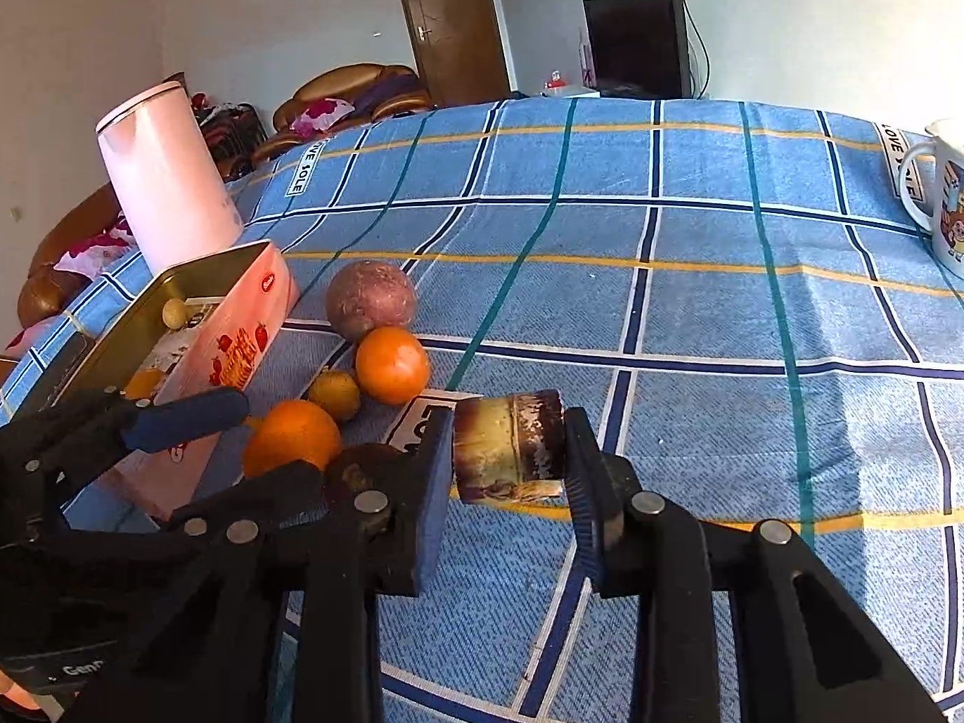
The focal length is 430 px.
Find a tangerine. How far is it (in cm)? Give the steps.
Position in the image: (391, 361)
Endpoints: (367, 394), (415, 337)
Apparent size = √((415 - 367)² + (394 - 337)²) = 75 px
Actual size ≈ 3.4 cm
Distance = focal length · actual size / apparent size = 430 · 3.4 / 75 = 19.5 cm
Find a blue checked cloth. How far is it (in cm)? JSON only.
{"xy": [719, 278], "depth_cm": 22.4}
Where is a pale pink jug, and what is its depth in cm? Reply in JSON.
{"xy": [181, 215], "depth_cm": 36.9}
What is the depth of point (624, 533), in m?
0.070
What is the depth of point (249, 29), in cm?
295.6
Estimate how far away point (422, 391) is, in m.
0.203
